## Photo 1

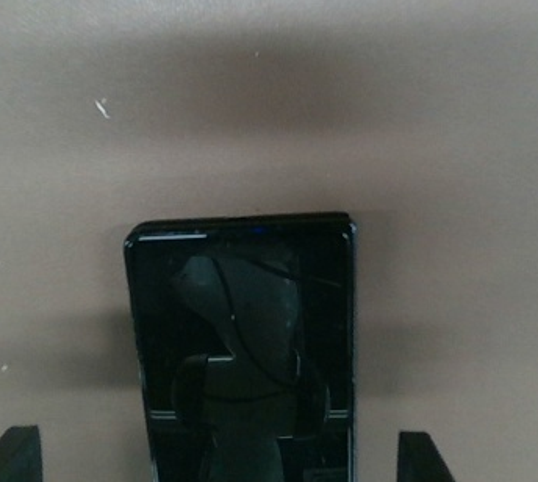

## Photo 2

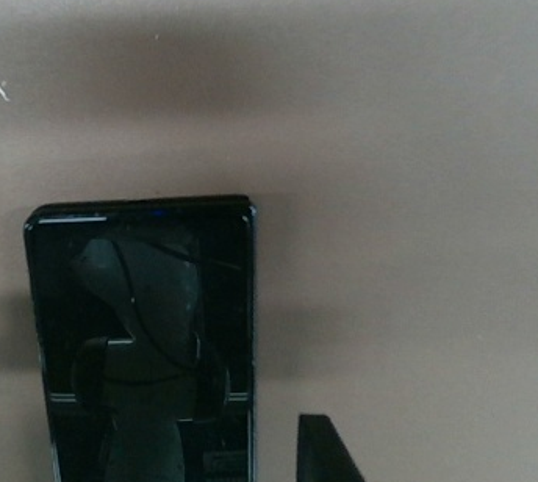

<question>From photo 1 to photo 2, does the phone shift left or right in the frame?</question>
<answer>Left.</answer>
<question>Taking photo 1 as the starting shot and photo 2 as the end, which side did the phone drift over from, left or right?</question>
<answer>Right.</answer>
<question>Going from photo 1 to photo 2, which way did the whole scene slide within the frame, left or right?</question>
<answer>Left.</answer>
